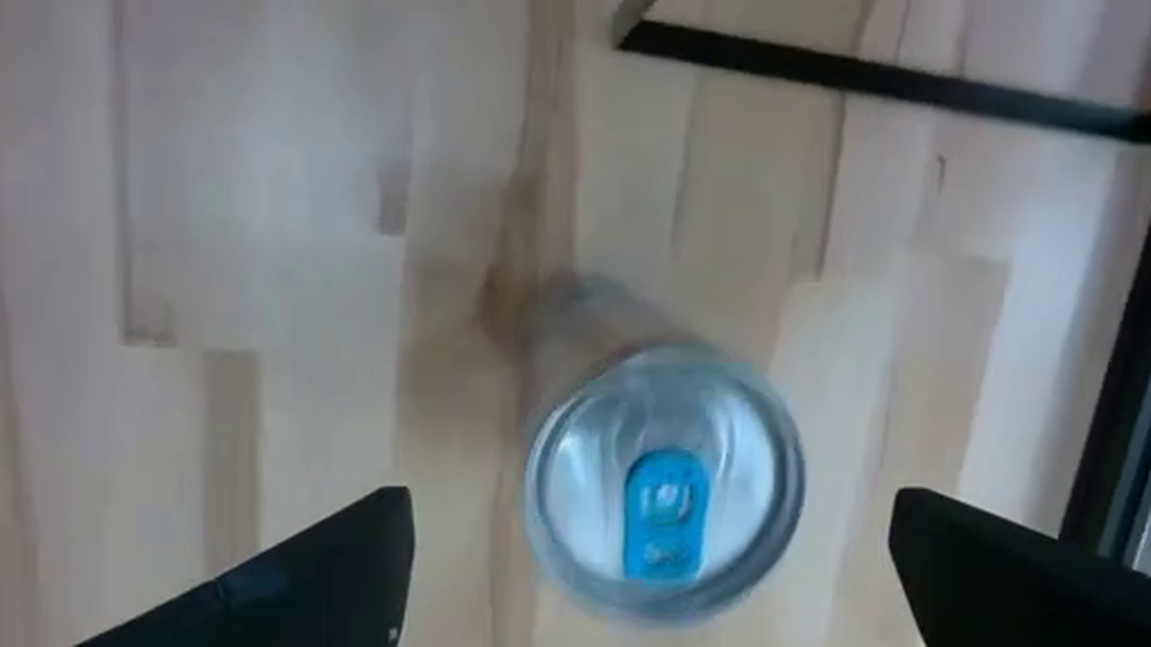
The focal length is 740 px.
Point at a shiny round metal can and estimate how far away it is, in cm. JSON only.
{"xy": [663, 462], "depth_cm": 13.4}
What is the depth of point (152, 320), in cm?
23.8
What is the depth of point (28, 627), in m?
0.26
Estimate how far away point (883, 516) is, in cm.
29.6
